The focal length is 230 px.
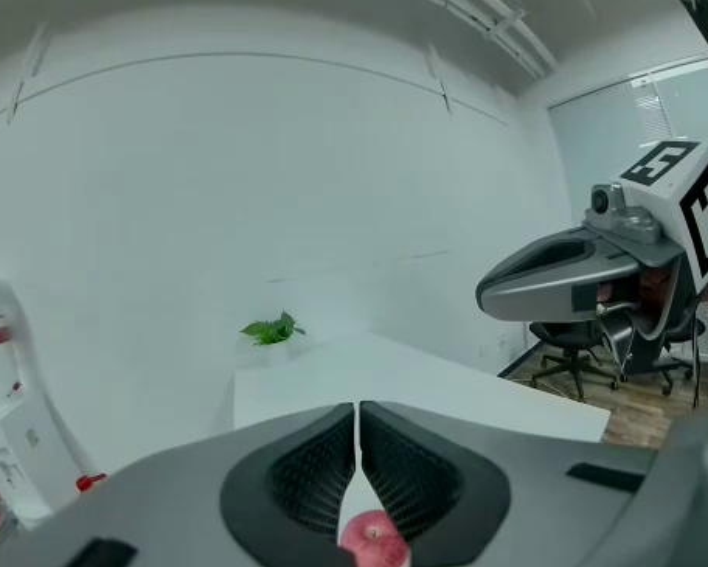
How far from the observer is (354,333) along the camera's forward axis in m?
1.021

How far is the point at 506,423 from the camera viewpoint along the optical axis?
1.154ft

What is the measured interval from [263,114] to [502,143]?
5.846 feet

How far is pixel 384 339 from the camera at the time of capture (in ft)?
3.011

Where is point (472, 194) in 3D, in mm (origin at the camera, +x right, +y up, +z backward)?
(757, 569, -1366)

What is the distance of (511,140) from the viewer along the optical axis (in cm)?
163.6

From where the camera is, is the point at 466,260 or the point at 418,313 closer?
the point at 418,313

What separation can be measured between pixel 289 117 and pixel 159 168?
1.833 feet

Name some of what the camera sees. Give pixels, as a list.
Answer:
- apple [376,546]

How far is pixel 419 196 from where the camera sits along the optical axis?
46.11 inches

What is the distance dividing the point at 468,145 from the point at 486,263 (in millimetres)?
801

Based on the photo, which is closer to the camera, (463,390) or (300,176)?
(463,390)

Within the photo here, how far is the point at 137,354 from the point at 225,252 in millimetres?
503

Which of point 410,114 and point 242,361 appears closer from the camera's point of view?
point 242,361

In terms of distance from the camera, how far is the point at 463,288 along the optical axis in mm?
1335

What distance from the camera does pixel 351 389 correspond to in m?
0.585

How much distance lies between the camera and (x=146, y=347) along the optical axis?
65.4 centimetres

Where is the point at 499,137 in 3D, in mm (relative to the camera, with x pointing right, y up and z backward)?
(1159, 1176, -1547)
